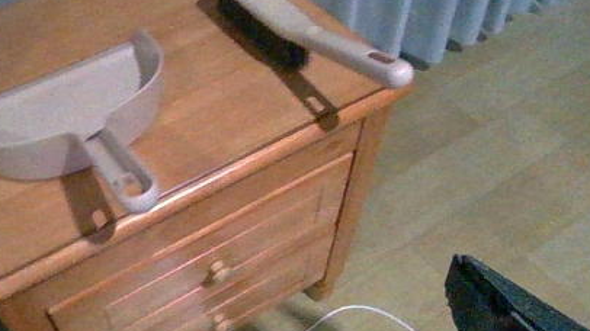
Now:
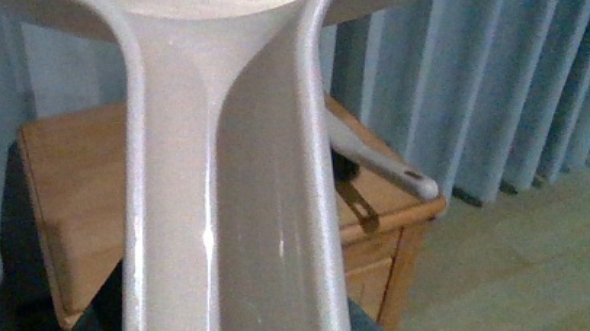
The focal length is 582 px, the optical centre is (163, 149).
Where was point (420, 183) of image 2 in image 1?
[391, 68]
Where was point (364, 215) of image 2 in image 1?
[319, 111]
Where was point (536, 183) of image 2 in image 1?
[482, 37]
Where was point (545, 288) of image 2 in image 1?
[496, 146]
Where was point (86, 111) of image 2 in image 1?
out of view
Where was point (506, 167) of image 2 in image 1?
[452, 24]
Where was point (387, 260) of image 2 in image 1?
[347, 155]
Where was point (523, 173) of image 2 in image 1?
[469, 28]
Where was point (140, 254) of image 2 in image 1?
moved
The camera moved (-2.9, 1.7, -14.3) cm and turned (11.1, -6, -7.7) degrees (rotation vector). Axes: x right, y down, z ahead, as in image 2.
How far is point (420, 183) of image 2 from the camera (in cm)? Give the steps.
Same point in image 1: (391, 68)
Lens distortion: small
Corrected for the turn = (391, 68) rotated by (-11.1, 6, 7.7) degrees = (465, 217)
Parallax in x = 465 - 420 = 45 px
Pixels from centre = 465 - 163 = 302 px
Depth = (focal length · move right - pixels from centre · move ahead) / parallax = (582 · (-2.9) - 302 · (-14.3)) / 45 = (-1687.8 - (-4318.6)) / 45 = 2630.8 / 45 = 58.5 cm
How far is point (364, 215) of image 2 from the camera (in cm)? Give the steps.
Same point in image 1: (319, 111)
Lens distortion: small
Corrected for the turn = (319, 111) rotated by (-11.1, 6, 7.7) degrees = (385, 251)
Parallax in y = 251 - 215 = 36 px
Pixels from centre = 251 - 149 = 102 px
Depth = (focal length · move down - pixels from centre · move ahead) / parallax = (582 · 1.7 - 102 · (-14.3)) / 36 = (989.4 - (-1458.6)) / 36 = 2448 / 36 = 68.0 cm
